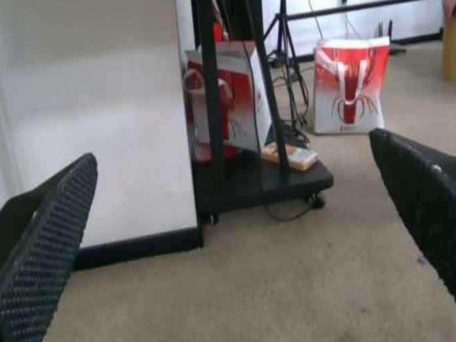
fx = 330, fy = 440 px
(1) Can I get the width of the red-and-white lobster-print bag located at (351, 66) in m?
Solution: 0.26 m
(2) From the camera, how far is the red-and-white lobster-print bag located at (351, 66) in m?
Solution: 1.37 m
